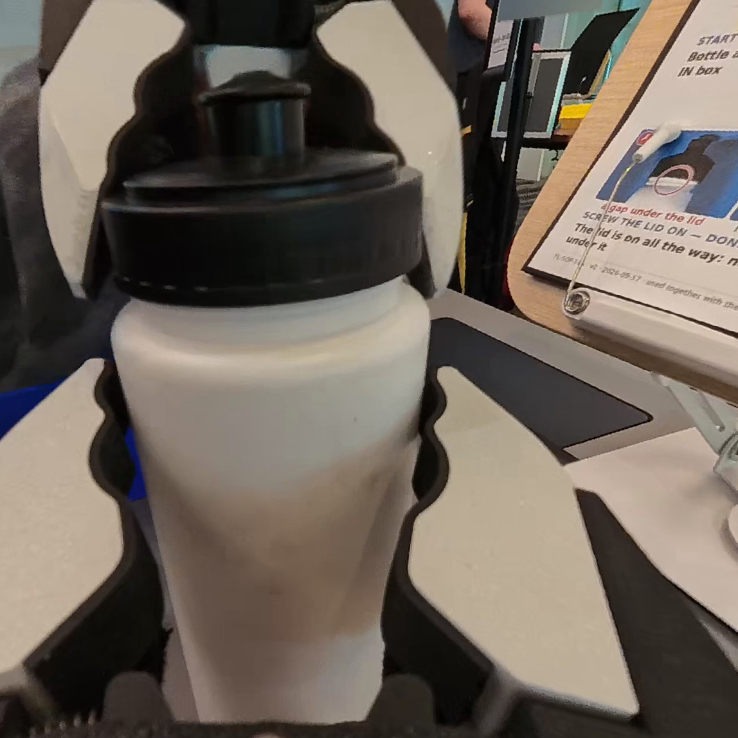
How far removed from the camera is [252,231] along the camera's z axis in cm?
8.0

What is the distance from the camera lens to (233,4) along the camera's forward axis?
15.4cm

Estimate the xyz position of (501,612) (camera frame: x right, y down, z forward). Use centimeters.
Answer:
(1.6, 3.2, 7.0)

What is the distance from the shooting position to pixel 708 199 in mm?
263

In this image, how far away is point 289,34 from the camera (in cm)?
16.2

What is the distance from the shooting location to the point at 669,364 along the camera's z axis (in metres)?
0.251

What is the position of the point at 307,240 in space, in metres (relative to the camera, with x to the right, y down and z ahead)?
(-0.011, -0.020, 0.083)

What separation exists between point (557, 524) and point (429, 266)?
63 millimetres

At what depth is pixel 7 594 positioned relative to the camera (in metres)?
0.059

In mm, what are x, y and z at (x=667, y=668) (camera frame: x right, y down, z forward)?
(34, 36, 67)

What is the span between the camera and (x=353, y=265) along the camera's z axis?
88mm

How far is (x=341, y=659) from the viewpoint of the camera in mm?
131

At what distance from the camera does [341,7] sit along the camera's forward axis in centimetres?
15.6

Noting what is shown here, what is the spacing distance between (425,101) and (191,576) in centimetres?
13.1
